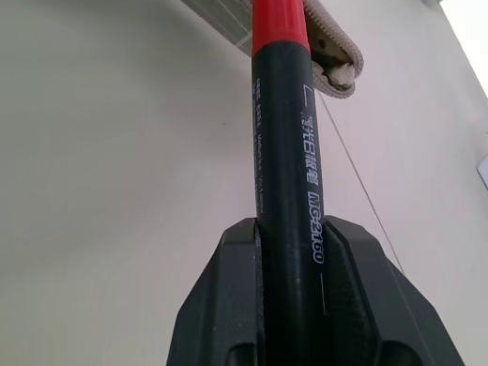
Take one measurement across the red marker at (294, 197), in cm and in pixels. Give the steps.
Actual span: about 1.6 cm
Endpoints: (256, 199), (321, 196)
Apparent span = sqrt((321 - 256)^2 + (199 - 196)^2) = 65 px
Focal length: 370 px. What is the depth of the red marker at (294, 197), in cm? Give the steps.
Distance = focal length * actual span / apparent span = 370 * 1.6 / 65 = 9.1 cm
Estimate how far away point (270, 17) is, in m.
0.108
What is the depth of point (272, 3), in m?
0.110
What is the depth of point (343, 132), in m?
0.308
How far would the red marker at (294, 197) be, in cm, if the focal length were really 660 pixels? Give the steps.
Distance = focal length * actual span / apparent span = 660 * 1.6 / 65 = 16.2 cm
